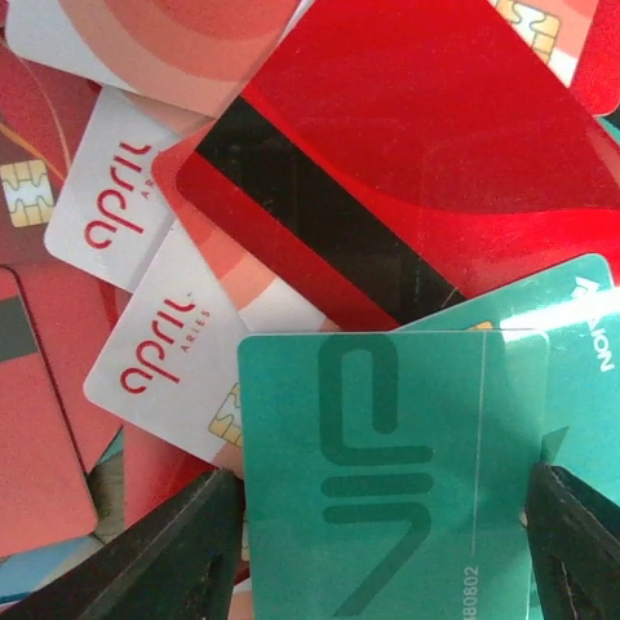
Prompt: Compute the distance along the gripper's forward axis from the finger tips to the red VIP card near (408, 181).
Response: 11 millimeters.

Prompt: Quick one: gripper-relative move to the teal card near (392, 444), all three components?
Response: Right: 1 millimeter; up: 14 millimeters; back: 2 millimeters.

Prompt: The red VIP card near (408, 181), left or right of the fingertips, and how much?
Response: Right: 4 millimeters.

